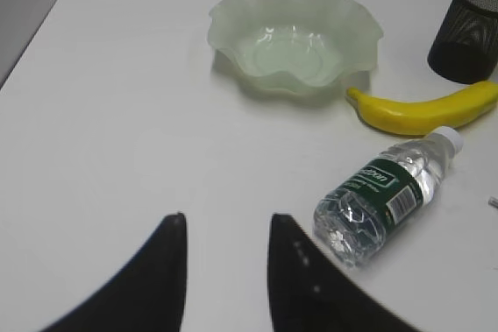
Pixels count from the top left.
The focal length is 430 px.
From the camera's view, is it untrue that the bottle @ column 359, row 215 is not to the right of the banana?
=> no
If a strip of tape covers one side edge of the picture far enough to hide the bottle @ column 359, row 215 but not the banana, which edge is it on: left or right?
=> left
